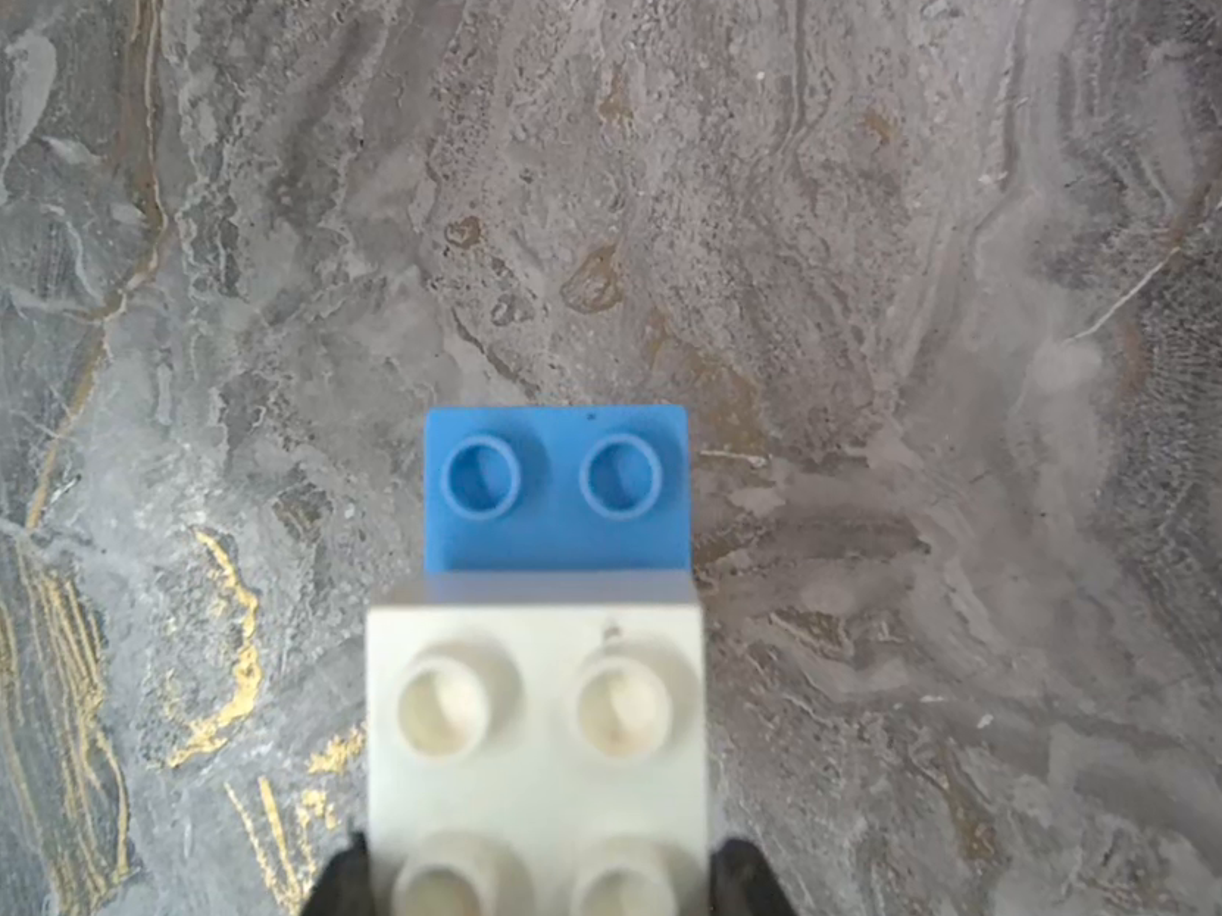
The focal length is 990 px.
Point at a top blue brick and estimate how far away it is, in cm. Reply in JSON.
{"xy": [552, 488], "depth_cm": 10.8}
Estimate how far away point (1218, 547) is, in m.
0.22
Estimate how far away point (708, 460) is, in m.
0.23
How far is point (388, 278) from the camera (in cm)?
24.0
